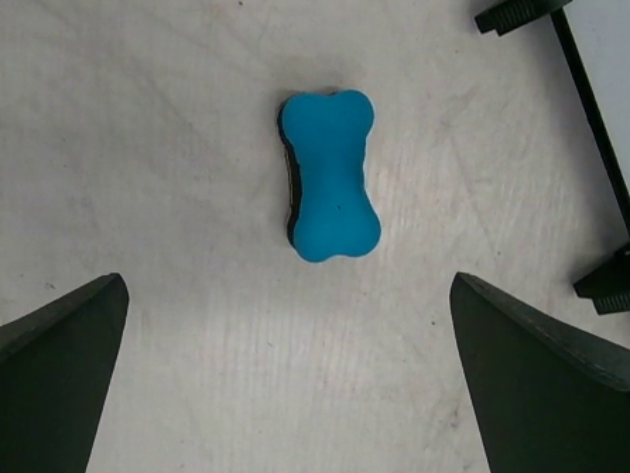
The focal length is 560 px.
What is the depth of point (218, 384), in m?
0.26
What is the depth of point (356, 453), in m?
0.28
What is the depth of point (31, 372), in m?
0.10
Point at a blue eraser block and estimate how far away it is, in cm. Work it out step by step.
Position in the image: (325, 129)
Opposite edges: (324, 95), (335, 254)
Size in the image = √((335 − 324)² + (254 − 95)²) = 159 px
Physical size ≈ 6.8 cm
Distance from the camera = focal length × physical size / size in the image = 560 × 6.8 / 159 = 23.9 cm
